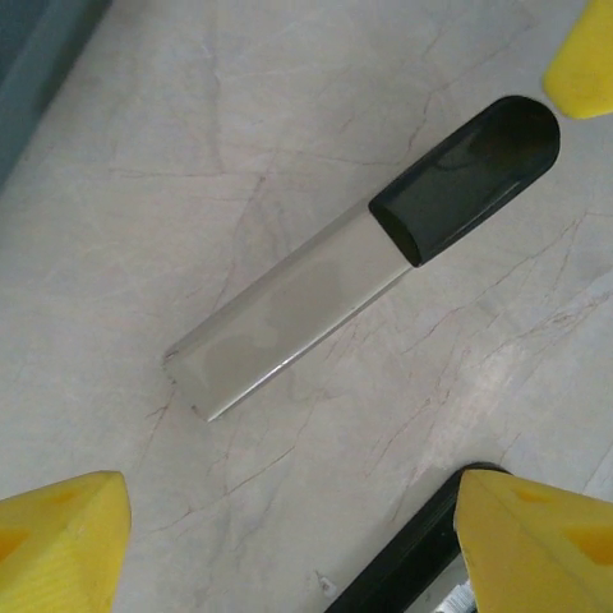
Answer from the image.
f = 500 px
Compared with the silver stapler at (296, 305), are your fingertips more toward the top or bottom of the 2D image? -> bottom
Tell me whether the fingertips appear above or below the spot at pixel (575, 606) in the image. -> above
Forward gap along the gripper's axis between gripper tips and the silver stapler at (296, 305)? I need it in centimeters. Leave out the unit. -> 7.2
